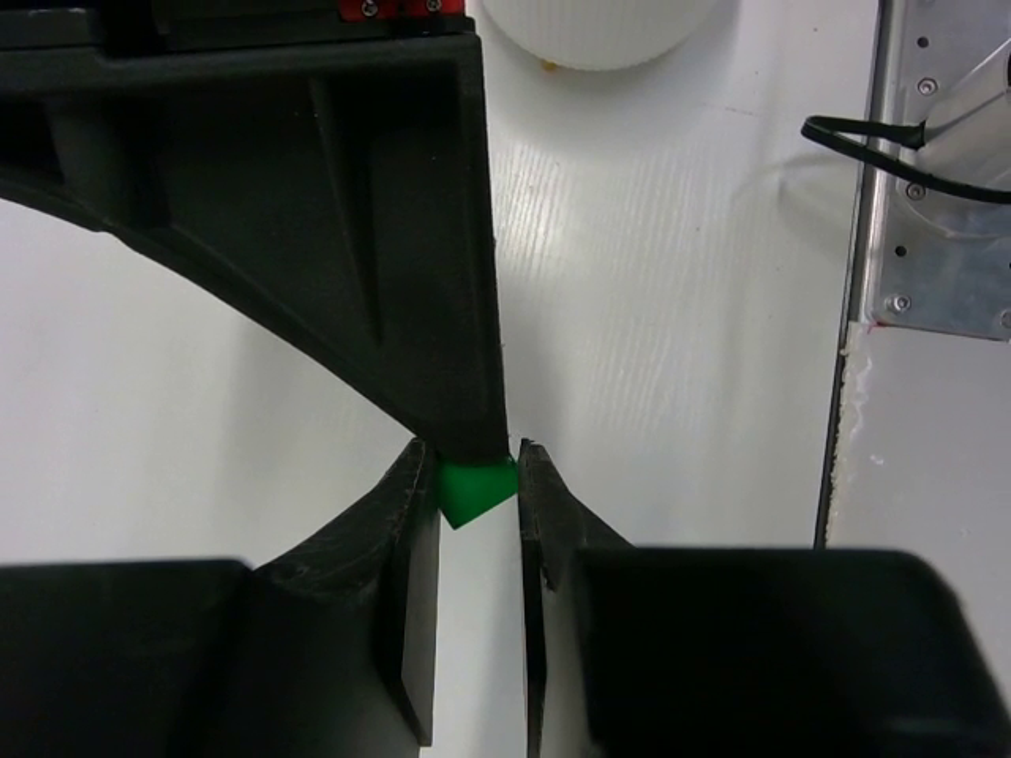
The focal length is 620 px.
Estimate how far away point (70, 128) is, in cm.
9.2
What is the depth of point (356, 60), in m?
0.089
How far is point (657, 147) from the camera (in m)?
0.354
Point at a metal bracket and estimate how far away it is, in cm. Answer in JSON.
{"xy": [935, 272], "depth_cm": 33.1}
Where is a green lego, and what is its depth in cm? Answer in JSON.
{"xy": [476, 488], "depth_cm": 13.1}
